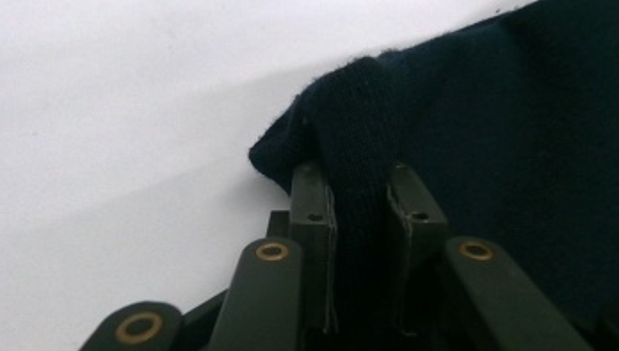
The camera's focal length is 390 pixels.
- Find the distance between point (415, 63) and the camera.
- 0.132 m
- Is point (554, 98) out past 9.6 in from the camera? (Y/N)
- N
